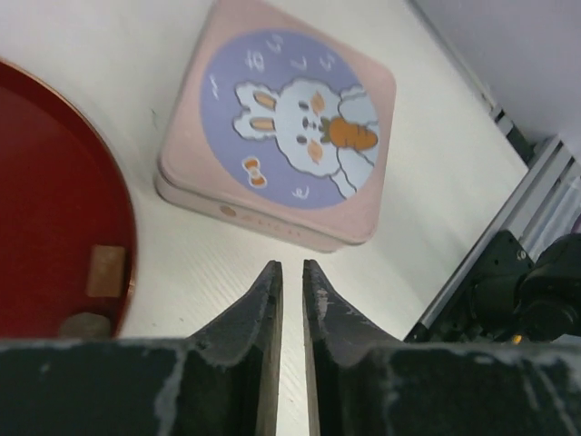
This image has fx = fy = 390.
Is my end effector aligned on the pink tin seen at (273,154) inside 1 inch? Reply YES or NO. NO
Which way to the red plate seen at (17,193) from the tool tip, left or right? left
remaining TCP advance to the pink tin? (in inches) Number only. 6.1
Tell me whether the jaws would still fall short of the red plate once pushed 3 inches along their axis. Reply YES or NO. YES
